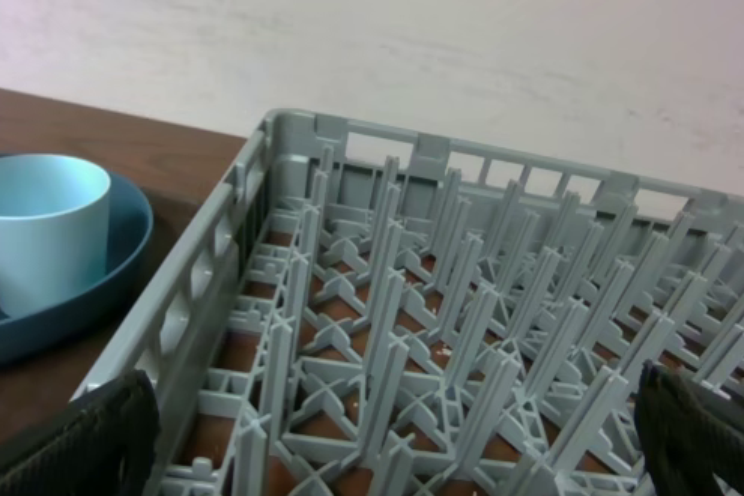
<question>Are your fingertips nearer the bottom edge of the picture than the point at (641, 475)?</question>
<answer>no</answer>
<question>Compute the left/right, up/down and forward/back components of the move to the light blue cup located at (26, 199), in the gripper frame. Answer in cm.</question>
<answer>left by 21.8 centimetres / down by 3.2 centimetres / forward by 20.0 centimetres</answer>
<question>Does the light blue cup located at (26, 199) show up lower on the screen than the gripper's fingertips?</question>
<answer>no</answer>
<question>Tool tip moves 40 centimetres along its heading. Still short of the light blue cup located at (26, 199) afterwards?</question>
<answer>no</answer>
